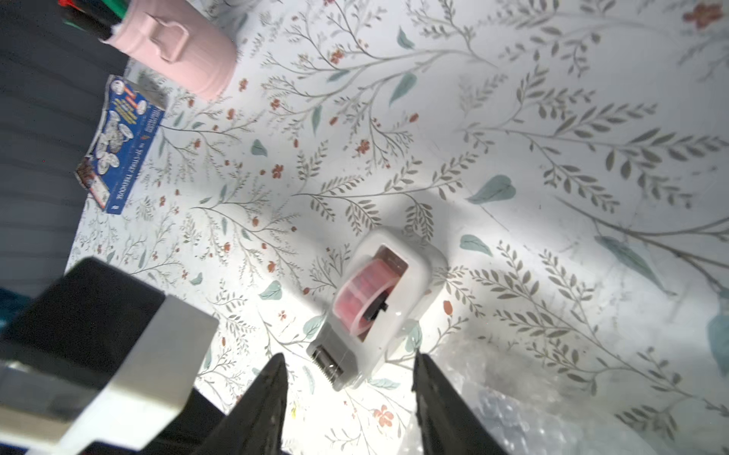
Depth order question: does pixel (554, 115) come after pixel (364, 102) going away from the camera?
no
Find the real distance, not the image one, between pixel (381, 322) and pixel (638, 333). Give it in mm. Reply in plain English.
That's roughly 146 millimetres.
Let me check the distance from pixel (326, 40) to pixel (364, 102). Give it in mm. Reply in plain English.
About 95 millimetres.
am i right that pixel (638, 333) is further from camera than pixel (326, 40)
no
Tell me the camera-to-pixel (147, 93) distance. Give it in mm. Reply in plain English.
It's about 471 millimetres away.
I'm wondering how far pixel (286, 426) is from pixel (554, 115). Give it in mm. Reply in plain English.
That's roughly 330 millimetres.
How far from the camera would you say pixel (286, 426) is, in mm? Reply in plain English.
Roughly 244 millimetres from the viewpoint.
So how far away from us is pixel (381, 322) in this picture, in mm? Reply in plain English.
It's roughly 173 millimetres from the lens.
